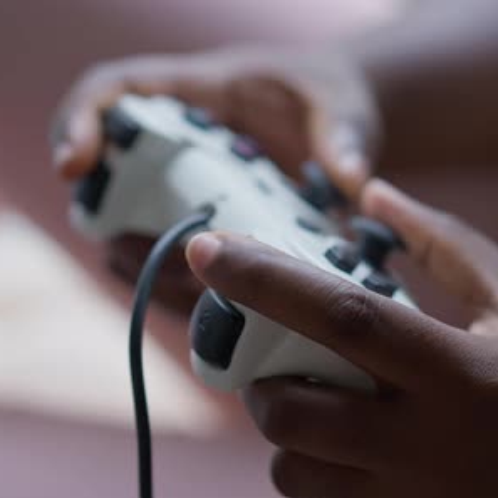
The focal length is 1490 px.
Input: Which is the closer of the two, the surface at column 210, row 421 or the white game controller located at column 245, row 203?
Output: the white game controller located at column 245, row 203
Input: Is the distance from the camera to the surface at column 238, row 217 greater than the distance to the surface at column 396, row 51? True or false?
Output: false
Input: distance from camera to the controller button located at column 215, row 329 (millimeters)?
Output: 436 millimetres
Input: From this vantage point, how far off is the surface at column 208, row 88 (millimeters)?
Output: 605 millimetres
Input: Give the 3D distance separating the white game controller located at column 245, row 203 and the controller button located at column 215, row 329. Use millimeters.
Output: 62 millimetres
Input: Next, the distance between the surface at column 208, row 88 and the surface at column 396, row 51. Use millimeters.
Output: 96 millimetres
